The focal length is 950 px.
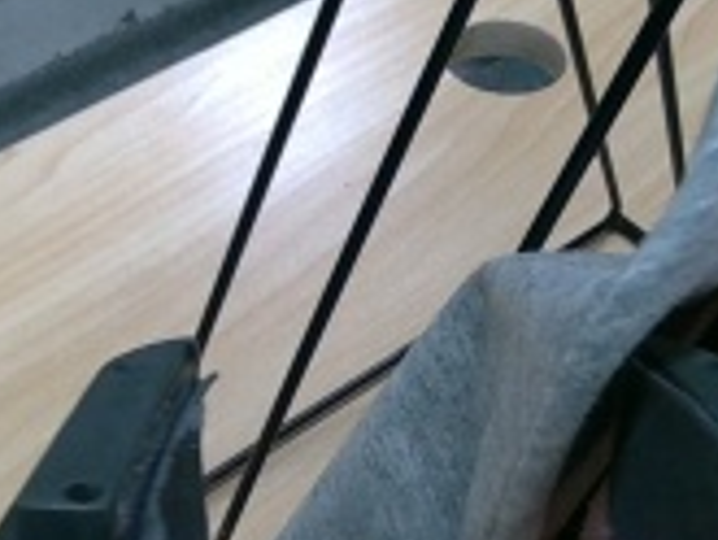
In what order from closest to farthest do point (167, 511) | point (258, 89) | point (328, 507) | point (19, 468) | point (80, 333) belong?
point (167, 511) → point (328, 507) → point (19, 468) → point (80, 333) → point (258, 89)

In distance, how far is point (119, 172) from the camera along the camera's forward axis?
1.129 ft

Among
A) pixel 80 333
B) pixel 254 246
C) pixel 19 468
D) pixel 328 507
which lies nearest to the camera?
pixel 328 507

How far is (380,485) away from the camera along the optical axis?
0.136 metres

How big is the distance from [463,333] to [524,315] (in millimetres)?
36

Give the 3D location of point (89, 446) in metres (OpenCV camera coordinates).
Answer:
(-0.024, 0.016, 0.082)

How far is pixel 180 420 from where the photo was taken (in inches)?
3.75

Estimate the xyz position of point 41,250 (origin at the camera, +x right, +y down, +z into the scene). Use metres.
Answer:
(-0.108, -0.007, 0.318)

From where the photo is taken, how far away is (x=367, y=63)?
390 millimetres

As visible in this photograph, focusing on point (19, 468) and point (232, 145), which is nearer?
point (19, 468)

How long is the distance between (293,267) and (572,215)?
0.319ft

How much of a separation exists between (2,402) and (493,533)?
0.215 metres

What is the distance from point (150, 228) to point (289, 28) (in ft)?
0.414

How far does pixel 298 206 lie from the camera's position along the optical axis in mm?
333

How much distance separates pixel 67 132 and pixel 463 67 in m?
0.159

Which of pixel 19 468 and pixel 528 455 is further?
pixel 19 468

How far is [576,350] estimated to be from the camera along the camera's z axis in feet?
0.285

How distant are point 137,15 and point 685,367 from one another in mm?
1449

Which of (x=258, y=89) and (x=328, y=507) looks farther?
(x=258, y=89)

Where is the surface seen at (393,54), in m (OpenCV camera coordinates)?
(0.014, -0.087, 0.394)

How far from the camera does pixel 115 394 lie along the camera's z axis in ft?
0.307

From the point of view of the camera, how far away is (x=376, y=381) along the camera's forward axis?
28.2cm

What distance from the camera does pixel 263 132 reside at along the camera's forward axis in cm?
35.9
